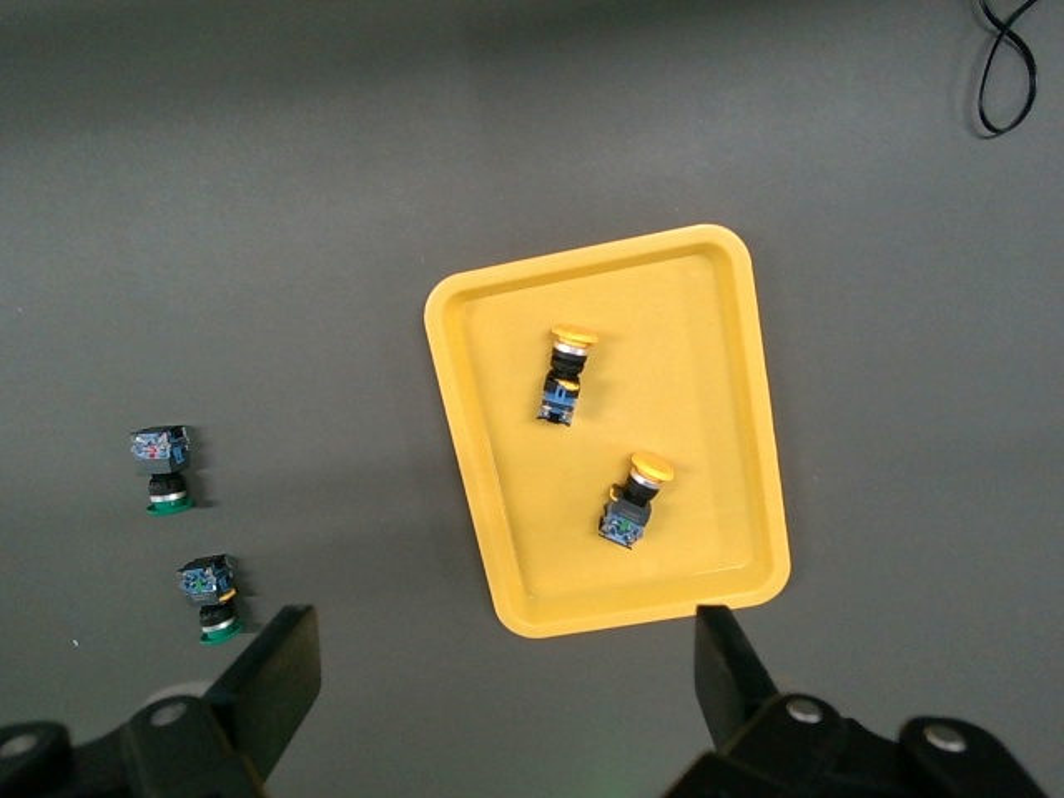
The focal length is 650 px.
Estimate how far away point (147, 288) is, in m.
0.567
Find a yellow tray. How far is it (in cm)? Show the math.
Pixel: (674, 383)
Opposite edges: (581, 249), (640, 620)
Size in the image = √((640 - 581)² + (620 - 249)²) = 376 px
Actual size ≈ 33.1 cm
Depth = focal length × actual size / size in the image = 650 × 33.1 / 376 = 57.2 cm
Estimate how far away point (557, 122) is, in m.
0.512
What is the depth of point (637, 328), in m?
0.544
